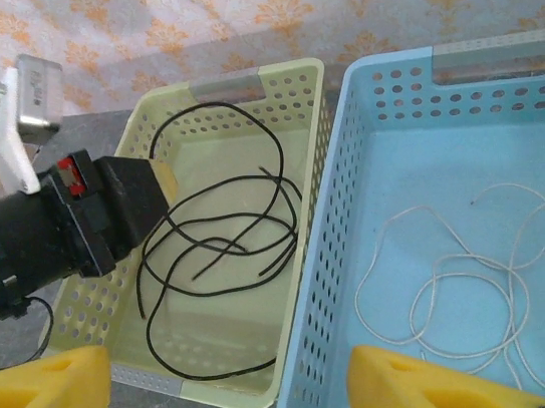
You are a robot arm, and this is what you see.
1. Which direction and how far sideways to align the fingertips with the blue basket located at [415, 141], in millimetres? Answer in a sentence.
I need to move sideways to line up with the blue basket located at [415, 141], and the move is 171 millimetres to the right.
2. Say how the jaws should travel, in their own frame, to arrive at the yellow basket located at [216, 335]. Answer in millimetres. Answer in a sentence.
The fingertips will meet the yellow basket located at [216, 335] after a gripper-frame move of 11 millimetres to the left, 175 millimetres down and 198 millimetres forward.
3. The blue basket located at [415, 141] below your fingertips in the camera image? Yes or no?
No.
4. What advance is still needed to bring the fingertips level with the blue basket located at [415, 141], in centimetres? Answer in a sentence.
Depth-wise, along the approach, the blue basket located at [415, 141] lies in front of the fingers by 28 centimetres.
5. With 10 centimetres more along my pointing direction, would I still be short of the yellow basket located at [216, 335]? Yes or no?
Yes.
